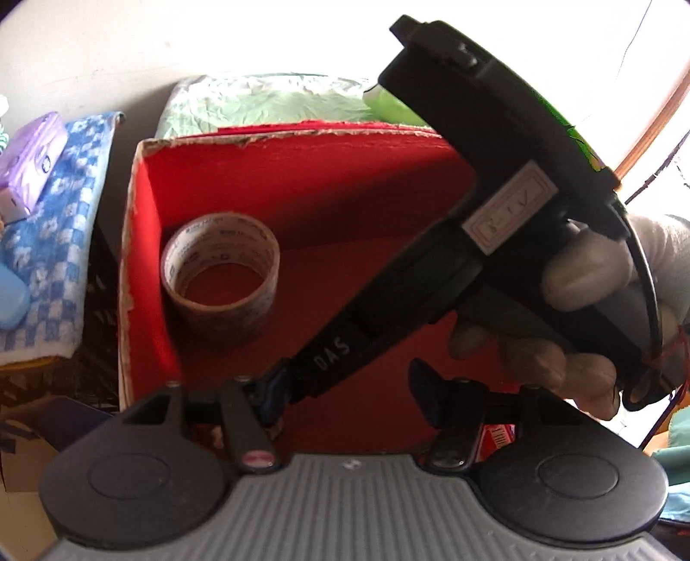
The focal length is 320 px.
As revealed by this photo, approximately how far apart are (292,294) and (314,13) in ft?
1.758

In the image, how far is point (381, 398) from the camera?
24.6 cm

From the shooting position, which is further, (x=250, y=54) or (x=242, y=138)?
(x=250, y=54)

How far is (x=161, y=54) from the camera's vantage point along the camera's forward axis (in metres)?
0.386

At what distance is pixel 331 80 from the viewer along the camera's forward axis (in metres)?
0.533

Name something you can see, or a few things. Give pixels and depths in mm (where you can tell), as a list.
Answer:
- purple packet (30, 160)
- green cloth (268, 104): 445 mm
- red-lined cardboard box (302, 173): 224 mm
- blue checkered towel (52, 242)

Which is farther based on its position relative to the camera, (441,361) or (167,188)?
(441,361)

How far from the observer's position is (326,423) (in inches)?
8.86

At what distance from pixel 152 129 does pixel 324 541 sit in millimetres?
729

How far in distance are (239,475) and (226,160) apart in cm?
18.9

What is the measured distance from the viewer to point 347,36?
1.603 feet

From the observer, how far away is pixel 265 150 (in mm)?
193

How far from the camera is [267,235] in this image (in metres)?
0.227

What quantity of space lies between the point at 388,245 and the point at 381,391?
15.5 cm

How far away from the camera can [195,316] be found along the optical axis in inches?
7.44

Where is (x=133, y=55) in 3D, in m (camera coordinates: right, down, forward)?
(-0.406, -0.422, 0.360)

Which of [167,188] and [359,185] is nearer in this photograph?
[167,188]

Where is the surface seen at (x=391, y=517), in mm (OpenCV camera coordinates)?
(6, 40, 45)
